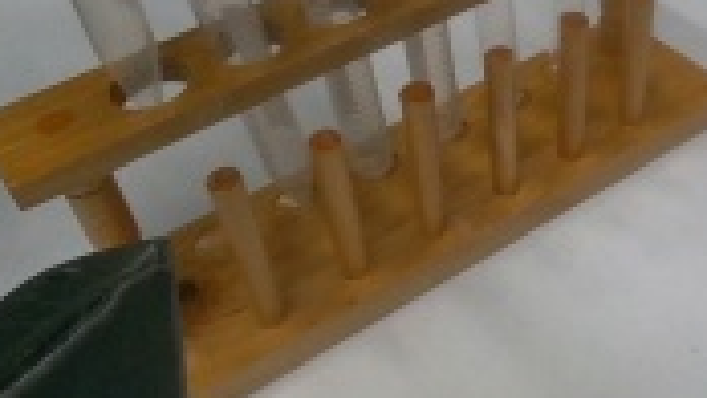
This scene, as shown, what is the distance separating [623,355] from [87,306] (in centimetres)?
22.3

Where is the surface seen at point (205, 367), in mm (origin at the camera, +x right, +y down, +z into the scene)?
(-43, 51, 278)

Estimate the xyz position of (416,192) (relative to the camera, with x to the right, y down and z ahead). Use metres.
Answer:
(0.021, -0.002, 0.289)

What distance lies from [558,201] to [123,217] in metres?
0.143

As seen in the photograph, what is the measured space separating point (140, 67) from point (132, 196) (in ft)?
0.403

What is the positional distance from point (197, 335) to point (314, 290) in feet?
0.125

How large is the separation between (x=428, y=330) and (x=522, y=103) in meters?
0.103

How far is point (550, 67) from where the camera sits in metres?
0.355

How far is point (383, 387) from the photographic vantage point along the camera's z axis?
27.7 centimetres

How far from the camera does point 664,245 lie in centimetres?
29.7

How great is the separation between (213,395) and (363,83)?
10.8 cm

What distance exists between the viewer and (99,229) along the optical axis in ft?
0.904

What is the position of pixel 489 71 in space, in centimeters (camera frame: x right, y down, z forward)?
(4.3, -4.0, 27.2)

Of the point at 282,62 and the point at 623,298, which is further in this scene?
the point at 623,298

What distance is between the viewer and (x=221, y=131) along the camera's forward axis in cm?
38.5

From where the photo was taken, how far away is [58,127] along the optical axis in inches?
10.00

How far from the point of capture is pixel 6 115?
0.858 feet

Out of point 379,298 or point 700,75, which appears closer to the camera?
point 379,298

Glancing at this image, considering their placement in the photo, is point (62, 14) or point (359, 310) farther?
point (62, 14)

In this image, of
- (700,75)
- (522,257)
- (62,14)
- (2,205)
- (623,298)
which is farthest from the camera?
(62,14)

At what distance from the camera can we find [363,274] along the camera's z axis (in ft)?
0.957

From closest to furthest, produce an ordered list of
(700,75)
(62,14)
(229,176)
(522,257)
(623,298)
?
(229,176) < (623,298) < (522,257) < (700,75) < (62,14)

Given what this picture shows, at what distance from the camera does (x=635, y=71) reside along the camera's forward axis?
0.307 meters
